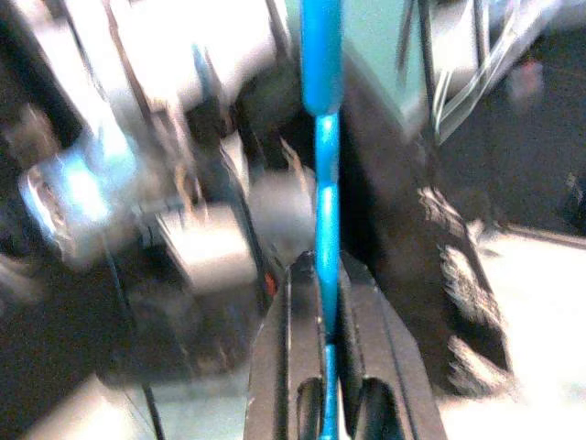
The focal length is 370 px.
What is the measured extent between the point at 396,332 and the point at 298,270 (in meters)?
0.026

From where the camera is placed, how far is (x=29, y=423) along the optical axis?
2.925 feet

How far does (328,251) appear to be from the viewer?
8.9 cm

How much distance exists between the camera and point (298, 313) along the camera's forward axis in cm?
7.7

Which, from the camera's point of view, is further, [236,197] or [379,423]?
[236,197]

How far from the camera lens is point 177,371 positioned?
33.66 inches

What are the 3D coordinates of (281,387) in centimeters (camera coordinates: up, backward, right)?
(-3.0, -6.5, -0.2)

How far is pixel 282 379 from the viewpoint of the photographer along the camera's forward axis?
6.6 cm

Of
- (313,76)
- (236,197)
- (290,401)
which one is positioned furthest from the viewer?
(236,197)

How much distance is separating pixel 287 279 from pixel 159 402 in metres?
0.893

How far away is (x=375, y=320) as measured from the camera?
7.6 centimetres

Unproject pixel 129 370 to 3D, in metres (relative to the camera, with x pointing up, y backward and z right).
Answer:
(-0.373, -0.892, -0.392)

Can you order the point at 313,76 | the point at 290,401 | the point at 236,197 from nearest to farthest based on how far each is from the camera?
1. the point at 290,401
2. the point at 313,76
3. the point at 236,197

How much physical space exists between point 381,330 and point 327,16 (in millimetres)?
69

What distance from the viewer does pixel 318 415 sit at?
2.68 inches

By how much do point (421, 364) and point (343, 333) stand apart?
0.016m

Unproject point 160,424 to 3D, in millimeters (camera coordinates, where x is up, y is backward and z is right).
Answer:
(-454, -806, -287)

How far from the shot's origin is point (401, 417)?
2.41 inches

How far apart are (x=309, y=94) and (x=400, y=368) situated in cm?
6.2

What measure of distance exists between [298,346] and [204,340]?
0.881 m

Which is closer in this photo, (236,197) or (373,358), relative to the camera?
(373,358)

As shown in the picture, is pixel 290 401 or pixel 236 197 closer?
pixel 290 401

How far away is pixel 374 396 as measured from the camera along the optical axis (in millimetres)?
67
